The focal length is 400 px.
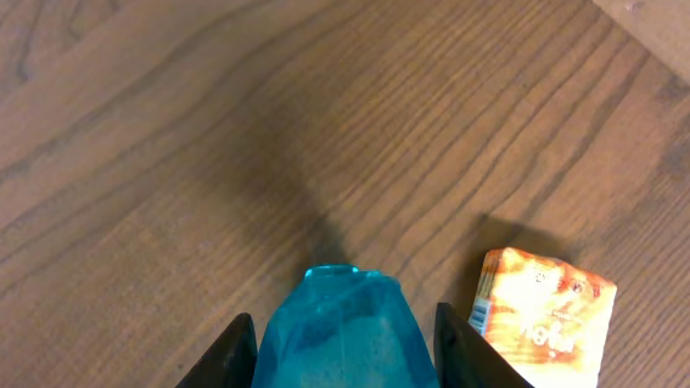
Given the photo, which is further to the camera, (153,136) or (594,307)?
(153,136)

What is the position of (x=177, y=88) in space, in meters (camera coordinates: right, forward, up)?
(-0.094, 0.219, 0.059)

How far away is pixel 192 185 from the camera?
0.209 meters

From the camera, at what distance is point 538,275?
18.6cm

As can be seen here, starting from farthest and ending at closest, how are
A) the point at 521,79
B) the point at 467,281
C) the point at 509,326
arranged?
the point at 521,79 → the point at 467,281 → the point at 509,326

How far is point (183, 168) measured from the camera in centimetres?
21.1

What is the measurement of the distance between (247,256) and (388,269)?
7.4 centimetres

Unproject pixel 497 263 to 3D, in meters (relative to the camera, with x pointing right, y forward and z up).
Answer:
(0.073, 0.191, -0.034)

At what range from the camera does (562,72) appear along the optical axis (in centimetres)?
23.3

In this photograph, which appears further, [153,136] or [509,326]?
[153,136]

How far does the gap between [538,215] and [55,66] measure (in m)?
0.280

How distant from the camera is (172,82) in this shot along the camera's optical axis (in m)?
0.219

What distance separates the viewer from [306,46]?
228 millimetres

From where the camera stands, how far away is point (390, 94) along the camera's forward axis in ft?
0.739

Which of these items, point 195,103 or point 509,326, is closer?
point 509,326

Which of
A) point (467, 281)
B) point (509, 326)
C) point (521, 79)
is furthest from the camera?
point (521, 79)

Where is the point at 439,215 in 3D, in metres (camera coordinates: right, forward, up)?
(0.051, 0.213, -0.012)

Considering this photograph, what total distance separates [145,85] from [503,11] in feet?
0.698

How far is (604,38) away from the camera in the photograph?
0.239 m

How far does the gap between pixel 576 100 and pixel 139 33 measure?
0.254m

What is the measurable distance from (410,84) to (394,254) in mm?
97

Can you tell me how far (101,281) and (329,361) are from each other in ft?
0.572

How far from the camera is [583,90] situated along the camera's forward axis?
232 millimetres
